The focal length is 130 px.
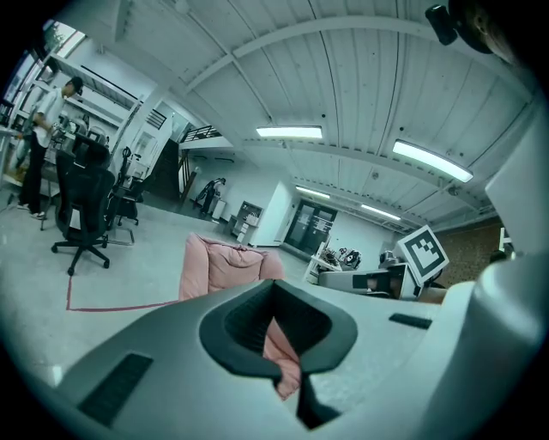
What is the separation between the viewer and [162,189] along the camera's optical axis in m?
3.560

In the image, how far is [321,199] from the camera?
4949 millimetres

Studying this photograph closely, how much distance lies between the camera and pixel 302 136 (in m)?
1.821

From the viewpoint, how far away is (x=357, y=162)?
91.92 inches

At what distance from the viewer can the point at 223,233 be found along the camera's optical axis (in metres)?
4.046

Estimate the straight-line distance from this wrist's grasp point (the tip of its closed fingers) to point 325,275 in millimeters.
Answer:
96

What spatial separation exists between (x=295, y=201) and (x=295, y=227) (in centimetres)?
106.3

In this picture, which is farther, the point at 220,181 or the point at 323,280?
the point at 220,181

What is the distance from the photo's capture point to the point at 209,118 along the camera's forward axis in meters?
2.397

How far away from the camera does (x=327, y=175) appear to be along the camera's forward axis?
11.520 ft

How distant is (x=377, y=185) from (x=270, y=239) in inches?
146.87

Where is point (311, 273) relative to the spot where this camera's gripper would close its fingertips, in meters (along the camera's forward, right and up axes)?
(2.949, 1.006, -1.382)

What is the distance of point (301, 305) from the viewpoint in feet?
0.236

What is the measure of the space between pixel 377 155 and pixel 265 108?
2.192 metres

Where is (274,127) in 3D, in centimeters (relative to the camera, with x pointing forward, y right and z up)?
(188.2, 5.1, 147.0)

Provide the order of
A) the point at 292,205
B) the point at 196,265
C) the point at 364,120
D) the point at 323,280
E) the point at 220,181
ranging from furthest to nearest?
1. the point at 292,205
2. the point at 220,181
3. the point at 364,120
4. the point at 196,265
5. the point at 323,280

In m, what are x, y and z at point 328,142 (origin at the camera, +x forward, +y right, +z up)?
(2.211, 1.117, 1.467)

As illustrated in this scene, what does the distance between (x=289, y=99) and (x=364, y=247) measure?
5347mm

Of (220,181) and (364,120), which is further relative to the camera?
(220,181)

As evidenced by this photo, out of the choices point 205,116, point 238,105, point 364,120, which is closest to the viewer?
point 364,120

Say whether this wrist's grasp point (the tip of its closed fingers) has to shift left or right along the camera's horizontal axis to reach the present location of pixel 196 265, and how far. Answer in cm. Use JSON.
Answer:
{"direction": "left", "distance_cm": 31.8}

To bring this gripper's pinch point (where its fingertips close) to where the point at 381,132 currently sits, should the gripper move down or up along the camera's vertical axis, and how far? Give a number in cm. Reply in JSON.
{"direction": "up", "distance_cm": 131.7}

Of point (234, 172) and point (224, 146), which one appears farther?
point (234, 172)

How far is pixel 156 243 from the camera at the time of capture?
1635 millimetres

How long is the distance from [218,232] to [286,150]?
3.112 meters

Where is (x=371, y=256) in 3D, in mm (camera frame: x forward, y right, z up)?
(4266, 3952, -1556)

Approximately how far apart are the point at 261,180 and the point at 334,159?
8.109ft
